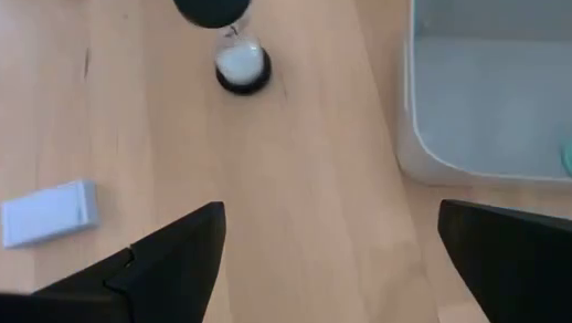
The surface at (235, 251) appears at a camera distance of 26.6 cm.
From where the picture was taken, the surface at (448, 3) is about 25.3 cm away.
Judging by eye, the surface at (261, 49) is 29.2 cm from the camera.
Of the surface at (24, 217) and the surface at (125, 266), the one nearer the lens is the surface at (125, 266).
The depth of the surface at (535, 316) is 7.0 cm.
The surface at (166, 198) has a depth from the camera of 28.1 cm.
